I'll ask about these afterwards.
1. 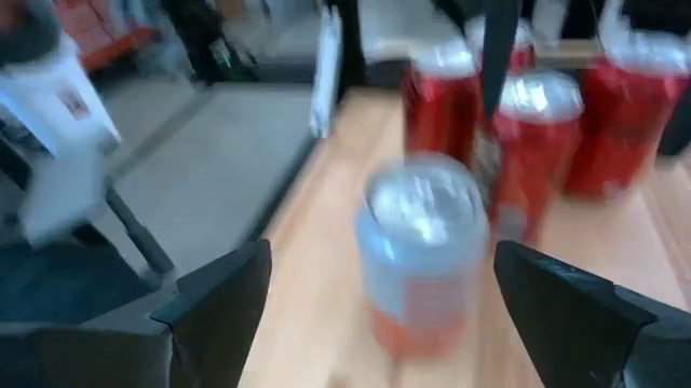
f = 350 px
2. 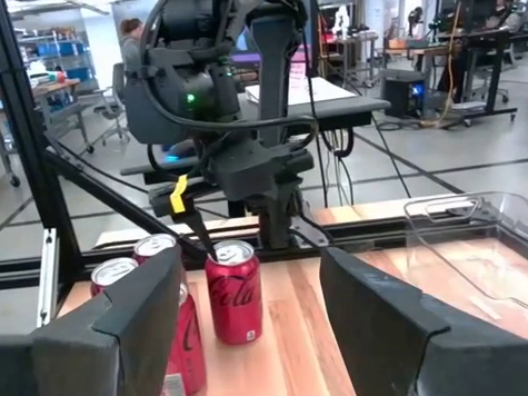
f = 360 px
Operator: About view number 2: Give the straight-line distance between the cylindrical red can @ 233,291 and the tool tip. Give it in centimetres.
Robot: I'd put it at 31.9 cm.
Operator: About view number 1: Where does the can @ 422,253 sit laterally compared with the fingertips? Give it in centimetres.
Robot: Best guess: 1.9 cm right.
